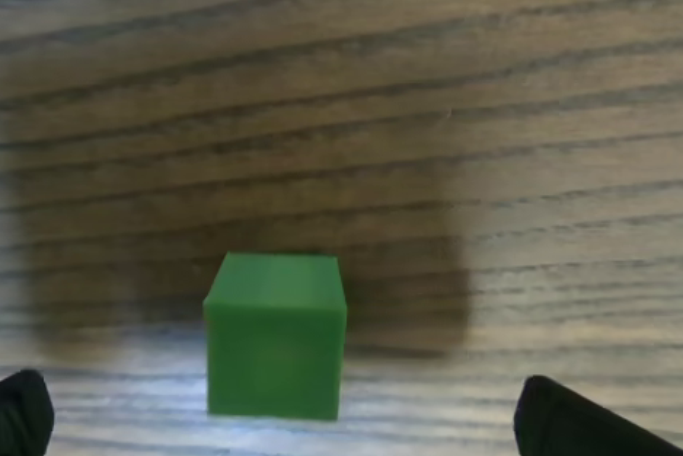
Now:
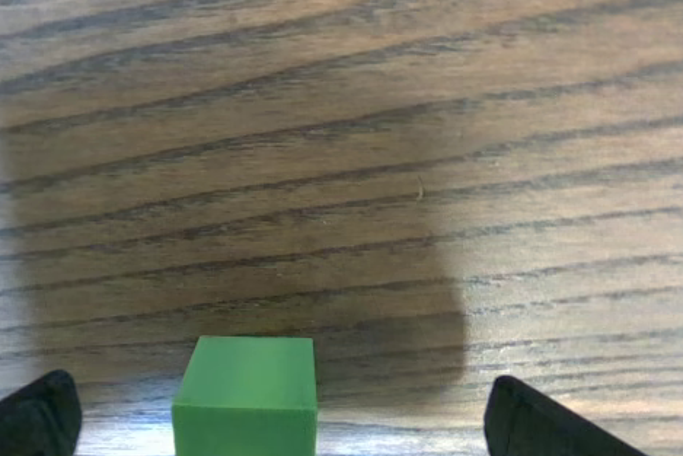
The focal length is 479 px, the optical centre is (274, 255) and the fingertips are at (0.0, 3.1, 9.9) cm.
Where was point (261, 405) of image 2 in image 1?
[292, 305]
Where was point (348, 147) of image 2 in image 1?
[382, 63]
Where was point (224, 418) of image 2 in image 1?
[256, 316]
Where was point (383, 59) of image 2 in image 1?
out of view
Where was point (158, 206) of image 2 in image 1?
[187, 119]
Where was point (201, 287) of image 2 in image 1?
[227, 205]
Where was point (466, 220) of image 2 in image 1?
[493, 140]
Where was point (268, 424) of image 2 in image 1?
[298, 322]
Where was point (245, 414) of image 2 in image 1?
[276, 312]
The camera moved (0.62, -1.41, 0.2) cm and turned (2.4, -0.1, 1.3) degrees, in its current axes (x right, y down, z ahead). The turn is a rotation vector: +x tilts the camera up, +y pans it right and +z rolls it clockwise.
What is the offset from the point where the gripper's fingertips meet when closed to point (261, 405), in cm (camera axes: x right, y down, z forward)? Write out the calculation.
In image 1: (292, 305)
Lens distortion: small
With the camera's turn undone = (292, 305) rotated by (-2.4, 0.1, -1.3) degrees = (294, 325)
Shift in y = 325 - 405 = -80 px
Pixels from centre = 325 - 255 = 70 px
Depth = (focal length * move down - pixels from centre * move ahead) / shift = (479 * (-1.41) - 70 * 0.2) / (-80) = (-675.39 - 14) / (-80) = -689.39 / (-80) = 8.6 cm
Right of the camera = (x - centre x) * depth / focal length = (261 - 274) * 8.6 / 479 = -0.2 cm
Down from the camera = (y - centre y) * depth / focal length = (405 - 255) * 8.6 / 479 = 2.7 cm
From the fingertips = (right, down, depth) - fingertips = (-0.2, 2.7, 8.6) - (0.0, 3.1, 9.9) = (-0.2, -0.4, -1.3) cm
Between the fingers? yes
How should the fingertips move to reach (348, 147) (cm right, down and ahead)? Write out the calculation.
In image 1: (382, 63)
Lens distortion: small
With the camera's turn undone = (382, 63) rotated by (-2.4, 0.1, -1.3) degrees = (377, 83)
Shift in y = 83 - 147 = -64 px
Pixels from centre = 83 - 255 = -172 px
Depth = (focal length * move down - pixels from centre * move ahead) / shift = (479 * (-1.41) - (-172) * 0.2) / (-64) = (-675.39 - (-34.4)) / (-64) = -640.99 / (-64) = 10.0 cm
Right of the camera = (x - centre x) * depth / focal length = (348 - 274) * 10.0 / 479 = 1.5 cm
Down from the camera = (y - centre y) * depth / focal length = (147 - 255) * 10.0 / 479 = -2.3 cm
From the fingertips = (right, down, depth) - fingertips = (1.5, -2.3, 10.0) - (0.0, 3.1, 9.9) = (1.5, -5.4, 0.1) cm
Between the fingers? no
